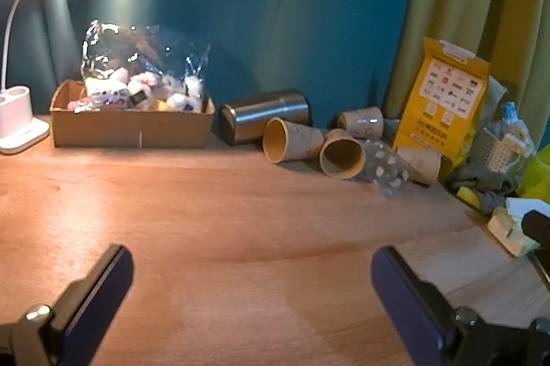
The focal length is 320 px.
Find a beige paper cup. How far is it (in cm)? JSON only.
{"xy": [286, 142], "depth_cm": 48.2}
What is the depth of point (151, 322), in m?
0.240
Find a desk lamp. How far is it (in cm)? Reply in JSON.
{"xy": [14, 131], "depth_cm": 40.7}
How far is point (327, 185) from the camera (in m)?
0.489
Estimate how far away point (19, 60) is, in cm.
40.7
